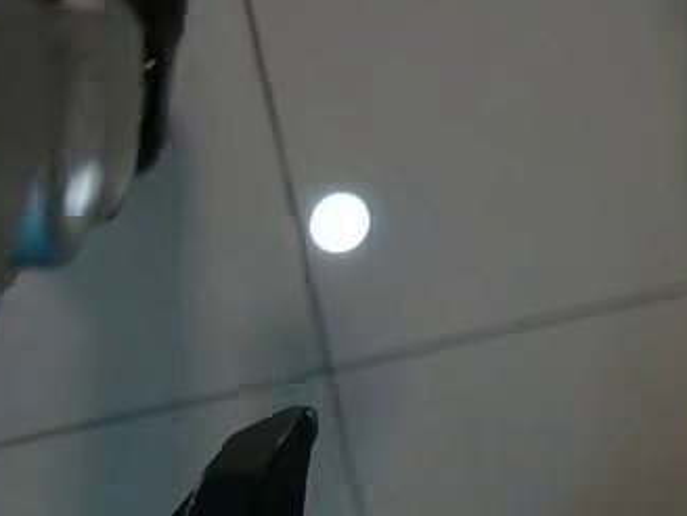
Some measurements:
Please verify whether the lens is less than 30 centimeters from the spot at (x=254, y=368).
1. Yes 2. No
2. No
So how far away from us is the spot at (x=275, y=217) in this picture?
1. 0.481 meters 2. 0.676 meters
2. 0.676 meters
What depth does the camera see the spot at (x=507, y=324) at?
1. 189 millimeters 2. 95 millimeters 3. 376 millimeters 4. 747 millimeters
4. 747 millimeters
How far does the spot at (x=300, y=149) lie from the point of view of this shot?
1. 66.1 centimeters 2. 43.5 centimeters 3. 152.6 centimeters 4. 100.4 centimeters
1. 66.1 centimeters
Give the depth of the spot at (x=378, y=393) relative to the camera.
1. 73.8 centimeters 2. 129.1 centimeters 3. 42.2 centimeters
1. 73.8 centimeters
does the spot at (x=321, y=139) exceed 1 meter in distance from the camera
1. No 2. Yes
1. No
